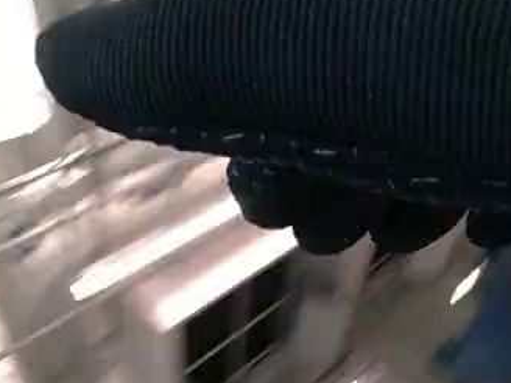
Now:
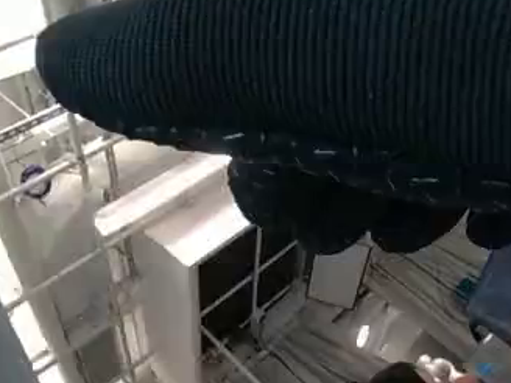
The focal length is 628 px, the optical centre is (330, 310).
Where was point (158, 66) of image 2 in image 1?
on the gripper
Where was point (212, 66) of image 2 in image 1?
on the gripper
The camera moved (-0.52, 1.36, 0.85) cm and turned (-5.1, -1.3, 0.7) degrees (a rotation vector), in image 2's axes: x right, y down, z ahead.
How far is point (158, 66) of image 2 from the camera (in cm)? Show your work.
Match in image 1: it moves with the camera, so can't triangulate
Estimated depth ≈ 7.5 cm
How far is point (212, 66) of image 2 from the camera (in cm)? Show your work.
Match in image 1: it moves with the camera, so can't triangulate
Estimated depth ≈ 7.2 cm
